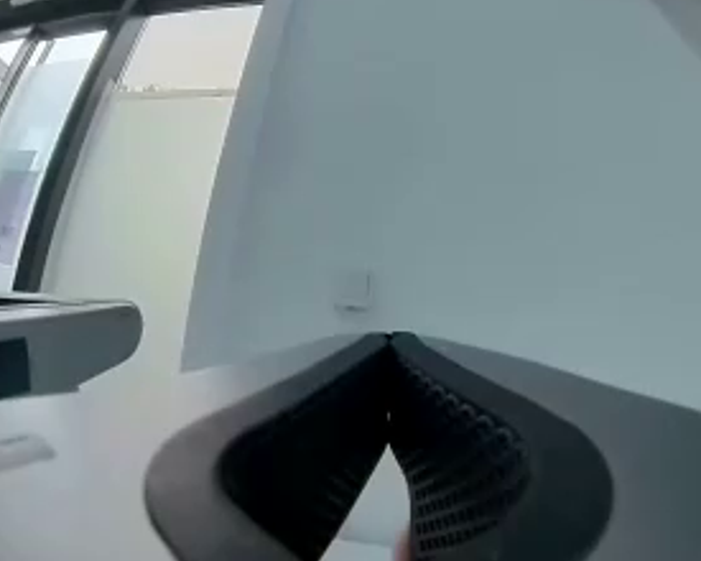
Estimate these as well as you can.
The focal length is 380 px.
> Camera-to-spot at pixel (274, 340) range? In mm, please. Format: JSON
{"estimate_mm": 883}
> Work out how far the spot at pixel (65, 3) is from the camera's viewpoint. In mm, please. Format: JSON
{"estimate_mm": 1576}
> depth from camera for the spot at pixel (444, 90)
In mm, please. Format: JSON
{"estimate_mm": 876}
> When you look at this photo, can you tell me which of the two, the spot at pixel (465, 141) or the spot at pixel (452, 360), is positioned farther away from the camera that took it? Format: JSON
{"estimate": "spot at pixel (465, 141)"}
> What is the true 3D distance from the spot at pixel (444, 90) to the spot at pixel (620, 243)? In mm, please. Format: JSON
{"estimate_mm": 577}
